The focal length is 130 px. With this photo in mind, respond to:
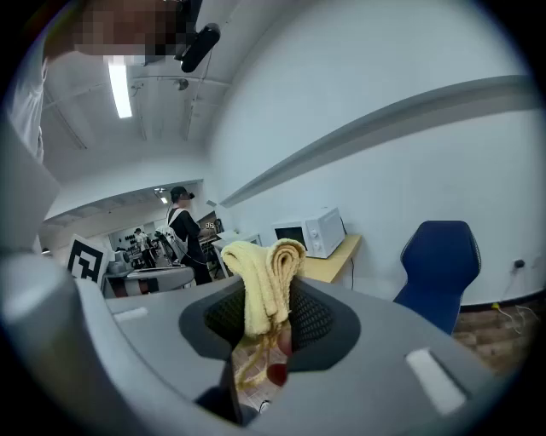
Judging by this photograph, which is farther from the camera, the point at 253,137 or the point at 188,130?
the point at 188,130

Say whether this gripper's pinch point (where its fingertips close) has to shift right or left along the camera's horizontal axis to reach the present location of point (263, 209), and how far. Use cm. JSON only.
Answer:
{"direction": "left", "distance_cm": 12.8}

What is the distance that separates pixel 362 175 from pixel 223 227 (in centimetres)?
280.2

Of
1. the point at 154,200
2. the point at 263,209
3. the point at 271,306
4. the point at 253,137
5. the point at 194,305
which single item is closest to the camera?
the point at 194,305

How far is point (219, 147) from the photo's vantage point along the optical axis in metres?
2.163

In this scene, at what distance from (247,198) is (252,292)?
6.653ft

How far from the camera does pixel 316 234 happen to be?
71.2cm

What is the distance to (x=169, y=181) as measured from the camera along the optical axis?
228.9 cm

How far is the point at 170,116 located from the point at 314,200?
10.553 feet

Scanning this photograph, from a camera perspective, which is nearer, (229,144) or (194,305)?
(194,305)

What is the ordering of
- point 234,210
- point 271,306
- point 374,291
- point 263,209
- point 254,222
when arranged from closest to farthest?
point 271,306, point 374,291, point 263,209, point 254,222, point 234,210

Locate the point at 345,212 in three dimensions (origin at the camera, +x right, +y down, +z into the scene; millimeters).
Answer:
(578, -17, 950)

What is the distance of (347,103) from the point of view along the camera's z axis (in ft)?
1.986

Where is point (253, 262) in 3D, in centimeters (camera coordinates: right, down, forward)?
(-1.3, 3.4, 8.7)

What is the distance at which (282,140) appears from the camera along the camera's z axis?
1085 mm

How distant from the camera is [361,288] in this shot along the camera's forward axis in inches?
36.50

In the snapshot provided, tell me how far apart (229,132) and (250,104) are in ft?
2.182

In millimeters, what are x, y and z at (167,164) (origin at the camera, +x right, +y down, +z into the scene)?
(-2336, -1111, 2287)

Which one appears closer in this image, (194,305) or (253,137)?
(194,305)

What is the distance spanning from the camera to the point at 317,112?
0.775 m

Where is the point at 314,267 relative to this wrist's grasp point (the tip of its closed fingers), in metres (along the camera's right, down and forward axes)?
(0.241, 0.248, 0.570)

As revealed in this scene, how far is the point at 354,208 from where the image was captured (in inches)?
34.82

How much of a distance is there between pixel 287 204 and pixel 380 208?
89.3cm

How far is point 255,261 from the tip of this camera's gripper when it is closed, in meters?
0.028

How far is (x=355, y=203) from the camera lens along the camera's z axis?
87.4cm

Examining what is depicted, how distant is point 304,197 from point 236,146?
1254mm

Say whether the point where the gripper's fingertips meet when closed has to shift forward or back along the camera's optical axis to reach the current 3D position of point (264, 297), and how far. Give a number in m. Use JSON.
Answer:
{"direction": "back", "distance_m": 0.021}
